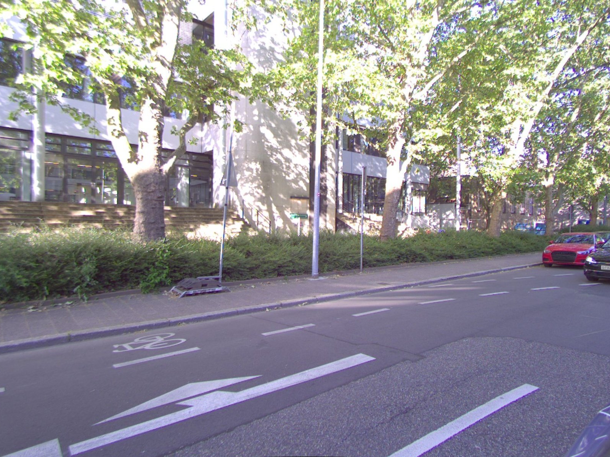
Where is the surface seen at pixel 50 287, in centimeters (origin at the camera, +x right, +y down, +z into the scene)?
(-459, 102, 686)

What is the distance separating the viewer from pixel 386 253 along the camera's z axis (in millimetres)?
13147

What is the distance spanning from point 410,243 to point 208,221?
8.66 meters

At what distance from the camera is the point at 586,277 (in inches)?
452

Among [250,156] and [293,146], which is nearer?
[250,156]

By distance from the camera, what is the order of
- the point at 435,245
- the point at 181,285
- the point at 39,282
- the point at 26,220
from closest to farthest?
1. the point at 39,282
2. the point at 181,285
3. the point at 26,220
4. the point at 435,245

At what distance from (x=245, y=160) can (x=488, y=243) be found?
1247 centimetres

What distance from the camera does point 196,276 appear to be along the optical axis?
860 centimetres

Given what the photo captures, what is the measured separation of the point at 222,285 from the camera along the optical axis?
8.93 metres

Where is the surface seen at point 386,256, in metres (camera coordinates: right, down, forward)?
(2.79, 0.93, 12.93)

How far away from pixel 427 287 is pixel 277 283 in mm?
3861

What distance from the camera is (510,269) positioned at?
46.1ft

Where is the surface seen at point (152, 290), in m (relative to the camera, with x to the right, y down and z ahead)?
(-3.16, 1.23, 7.87)

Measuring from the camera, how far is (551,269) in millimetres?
13742

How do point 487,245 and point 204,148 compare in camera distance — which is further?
point 204,148

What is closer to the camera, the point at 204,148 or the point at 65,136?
the point at 65,136

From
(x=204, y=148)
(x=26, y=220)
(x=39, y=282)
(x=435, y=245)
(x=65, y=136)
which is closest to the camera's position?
(x=39, y=282)

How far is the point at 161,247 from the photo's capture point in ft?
27.1

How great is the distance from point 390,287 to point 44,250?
25.1ft

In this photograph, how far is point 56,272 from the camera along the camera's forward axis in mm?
6998

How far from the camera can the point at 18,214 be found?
12748mm

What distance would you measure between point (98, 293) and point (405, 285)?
727 cm

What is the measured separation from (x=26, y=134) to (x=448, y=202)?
41.1m
